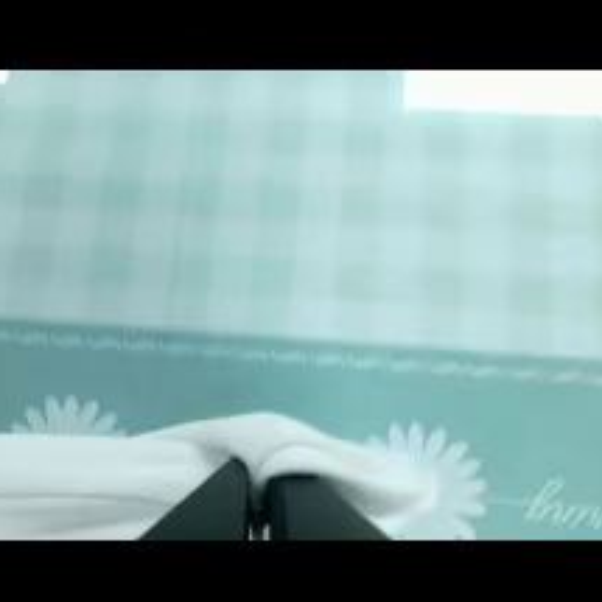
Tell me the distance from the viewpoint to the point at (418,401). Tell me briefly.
The range from the camera to the point at (418,401) is 588mm.
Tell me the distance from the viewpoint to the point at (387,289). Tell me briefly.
The range from the camera to the point at (387,289) is 625mm.
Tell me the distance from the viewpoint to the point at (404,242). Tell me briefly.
The range from the camera to the point at (404,242) is 642mm.
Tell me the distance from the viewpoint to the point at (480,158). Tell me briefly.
The range from the camera to the point at (480,158) is 666mm.
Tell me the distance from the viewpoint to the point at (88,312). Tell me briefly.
The range from the camera to the point at (88,312) is 615mm.
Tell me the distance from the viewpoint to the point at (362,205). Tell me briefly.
The range from the camera to the point at (362,205) is 655mm.
